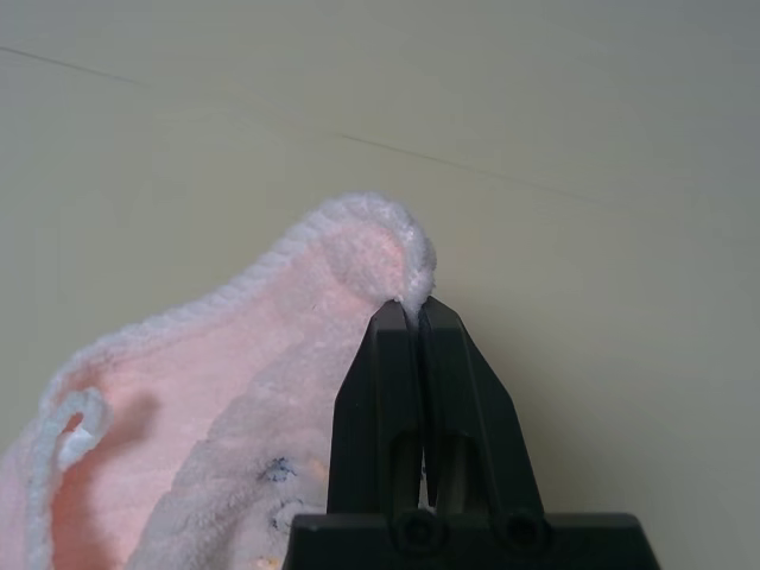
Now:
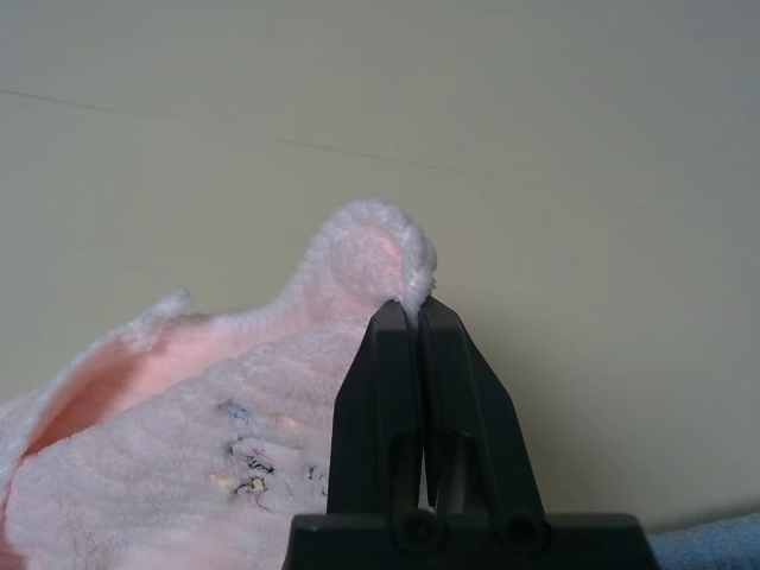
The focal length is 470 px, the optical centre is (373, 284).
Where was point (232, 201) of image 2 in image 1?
[273, 199]
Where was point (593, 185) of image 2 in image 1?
[658, 203]
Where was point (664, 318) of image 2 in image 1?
[734, 351]
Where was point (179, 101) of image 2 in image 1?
[218, 89]
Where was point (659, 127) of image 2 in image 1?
[729, 145]
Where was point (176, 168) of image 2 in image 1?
[213, 161]
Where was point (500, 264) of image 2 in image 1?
[559, 283]
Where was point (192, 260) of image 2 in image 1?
[230, 261]
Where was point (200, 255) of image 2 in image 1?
[238, 257]
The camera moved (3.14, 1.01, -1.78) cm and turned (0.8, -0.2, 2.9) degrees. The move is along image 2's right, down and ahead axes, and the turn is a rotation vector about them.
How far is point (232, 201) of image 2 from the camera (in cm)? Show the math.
Match in image 1: (273, 199)
Lens distortion: small
Without the rotation = (273, 199) rotated by (-0.8, 0.2, -2.9) degrees = (271, 211)
Parallax in x = 271 - 232 = 39 px
Pixels from centre = 271 - 373 = -102 px
Depth = (focal length * move right - pixels from centre * move ahead) / parallax = (470 * 3.14 - (-102) * (-1.78)) / 39 = (1475.8 - 181.56) / 39 = 1294.24 / 39 = 33.2 cm
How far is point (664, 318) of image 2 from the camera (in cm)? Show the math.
Match in image 1: (734, 351)
Lens distortion: small
Without the rotation = (734, 351) rotated by (-0.8, 0.2, -2.9) degrees = (740, 339)
Parallax in x = 740 - 664 = 76 px
Pixels from centre = 740 - 373 = 367 px
Depth = (focal length * move right - pixels from centre * move ahead) / parallax = (470 * 3.14 - 367 * (-1.78)) / 76 = (1475.8 - (-653.26)) / 76 = 2129.06 / 76 = 28.0 cm
